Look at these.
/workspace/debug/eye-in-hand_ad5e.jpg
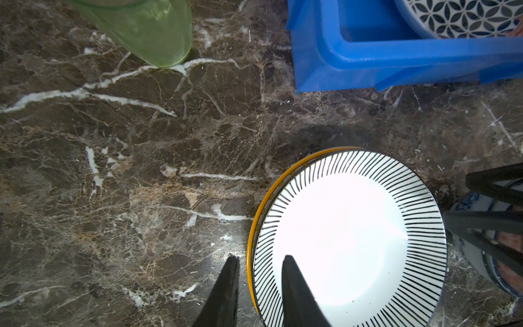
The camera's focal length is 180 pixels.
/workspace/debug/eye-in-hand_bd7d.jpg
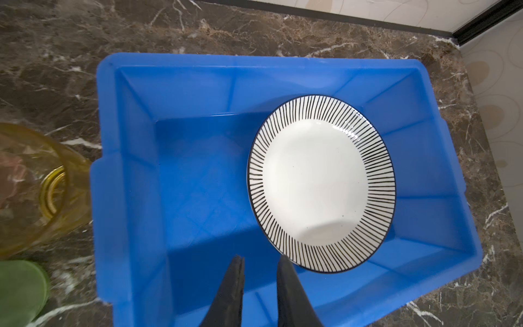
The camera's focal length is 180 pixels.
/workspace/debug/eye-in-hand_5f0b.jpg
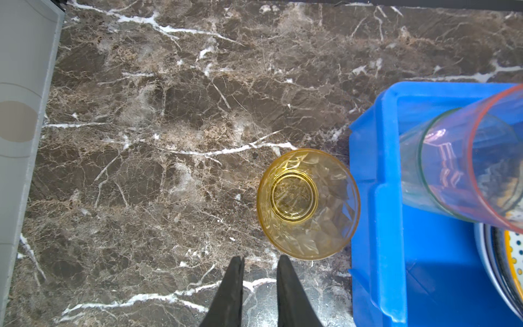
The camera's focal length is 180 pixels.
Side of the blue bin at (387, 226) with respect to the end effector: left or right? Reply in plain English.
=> The blue bin at (387, 226) is positioned to the gripper's right.
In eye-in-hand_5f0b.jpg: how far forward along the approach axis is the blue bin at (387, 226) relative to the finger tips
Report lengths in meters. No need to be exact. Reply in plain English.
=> Along the tool axis, the blue bin at (387, 226) sits beyond the tool tip by 0.04 m.
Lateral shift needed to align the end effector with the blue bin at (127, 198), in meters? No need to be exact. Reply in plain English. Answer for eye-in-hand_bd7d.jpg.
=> Laterally, the blue bin at (127, 198) lies away from the gripper tips by 0.09 m left.
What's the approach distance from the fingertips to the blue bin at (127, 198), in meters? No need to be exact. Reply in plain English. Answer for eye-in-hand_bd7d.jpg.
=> Measured along the approach axis, the fingertips are short of the blue bin at (127, 198) by 0.05 m.
